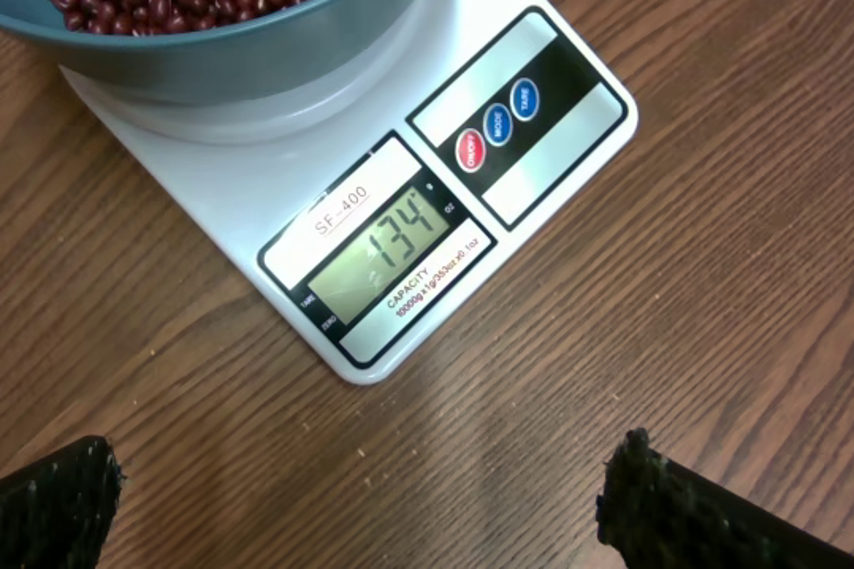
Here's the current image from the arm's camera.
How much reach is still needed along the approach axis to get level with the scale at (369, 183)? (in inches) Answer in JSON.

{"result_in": 4.2}

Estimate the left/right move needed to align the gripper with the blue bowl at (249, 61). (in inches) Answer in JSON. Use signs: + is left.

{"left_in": 1.1}

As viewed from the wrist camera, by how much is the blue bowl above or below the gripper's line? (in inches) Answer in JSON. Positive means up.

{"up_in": 2.6}

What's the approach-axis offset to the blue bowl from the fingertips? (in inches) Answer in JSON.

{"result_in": 2.4}

